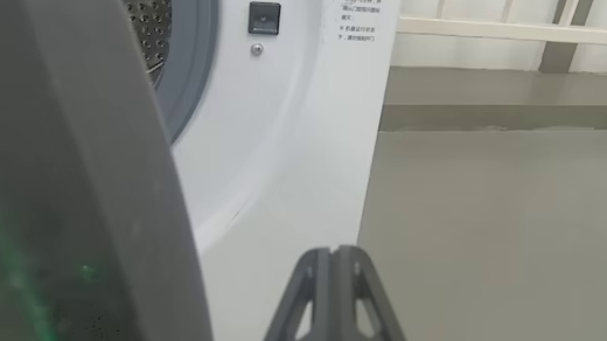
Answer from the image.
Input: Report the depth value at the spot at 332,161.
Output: Depth: 46.0 cm.
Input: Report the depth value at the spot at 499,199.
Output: Depth: 118.4 cm.
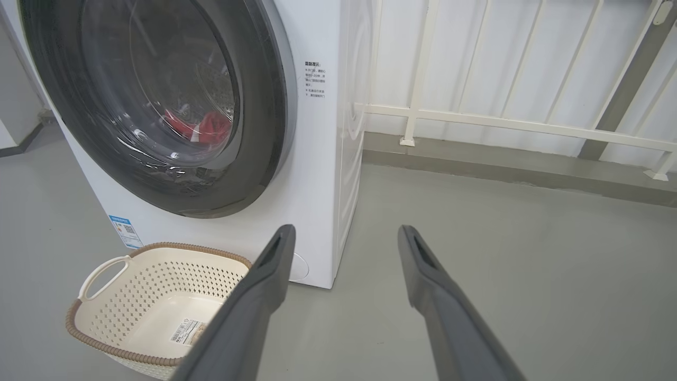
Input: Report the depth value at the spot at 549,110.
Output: Depth: 112.4 cm.
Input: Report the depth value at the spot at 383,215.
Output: Depth: 94.5 cm.
